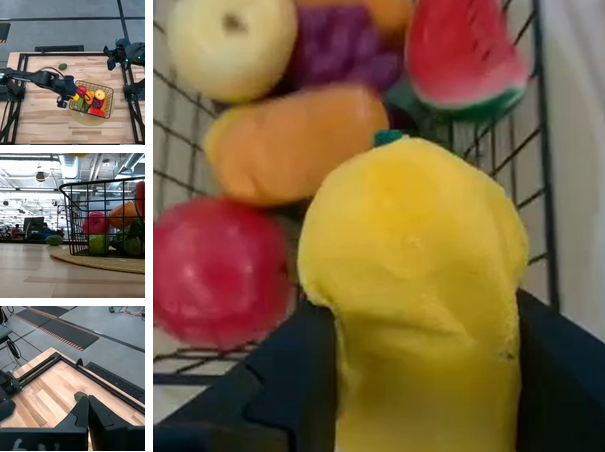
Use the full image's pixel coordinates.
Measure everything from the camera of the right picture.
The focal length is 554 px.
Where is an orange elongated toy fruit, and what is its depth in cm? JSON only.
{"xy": [295, 142], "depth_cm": 27.3}
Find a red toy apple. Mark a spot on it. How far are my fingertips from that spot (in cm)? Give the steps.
Where the fingertips would meet: pixel (410, 320), depth ≈ 11.0 cm
Red toy apple: pixel (214, 268), depth ≈ 27.4 cm
Forward = object depth - fingertip depth = 27.4 - 11.0 = 16.4 cm
Right of the fingertips ≈ -8.2 cm
Down from the fingertips ≈ 0.3 cm
Distance = √(forward² + right² + down²) = √(16.4² + (-8.2)² + 0.3²) = 18.3 cm
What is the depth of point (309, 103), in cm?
27.3
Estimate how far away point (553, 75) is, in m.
0.385
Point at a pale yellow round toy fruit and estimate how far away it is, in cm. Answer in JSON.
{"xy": [232, 29], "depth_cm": 30.4}
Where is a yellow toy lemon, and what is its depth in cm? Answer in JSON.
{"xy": [418, 304], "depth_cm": 8.9}
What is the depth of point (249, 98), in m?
0.325
